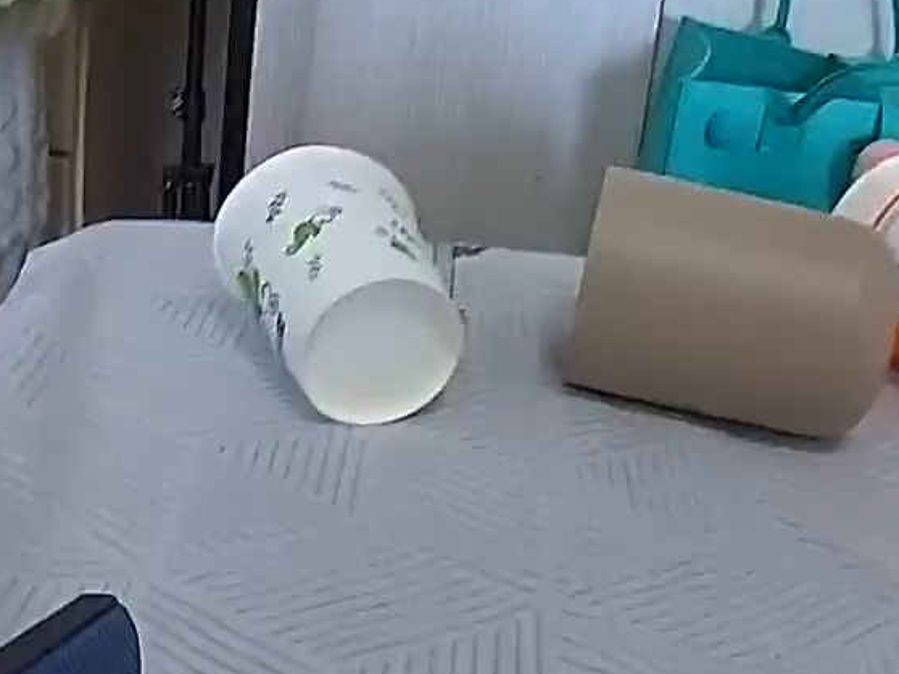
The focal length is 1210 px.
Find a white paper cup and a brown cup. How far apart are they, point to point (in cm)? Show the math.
White paper cup: pixel (323, 244), depth ≈ 36.0 cm
Brown cup: pixel (743, 310), depth ≈ 37.3 cm
Offset in the image plane ≈ 13.1 cm
Depth offset = 37.3 - 36.0 = 1.3 cm
Total distance = √(offset in the image plane² + depth offset²) = √(13.1² + 1.3²) = 13.2 cm
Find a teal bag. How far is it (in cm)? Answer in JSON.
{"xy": [753, 113], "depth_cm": 83.8}
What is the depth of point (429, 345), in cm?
36.5
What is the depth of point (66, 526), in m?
0.289
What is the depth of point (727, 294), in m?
0.373
